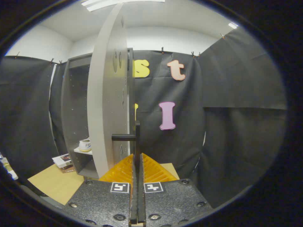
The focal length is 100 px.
Point (181,70): how much farther than point (101,181)? Reply in plain English.
=> About 0.884 m.
I want to know how far point (206,123) is from the camera. Reply in plain English.
=> Roughly 0.949 m.
Tell me by how much point (183,56) is farther from the camera than the white shoe seen at (85,145). Reply in plain English.
=> About 0.476 m.
point (152,40) further than 0.61 m from cam
=> Yes
If I'm looking through this camera, how far away is point (139,71)? Reply in plain English.
=> Roughly 0.931 m.
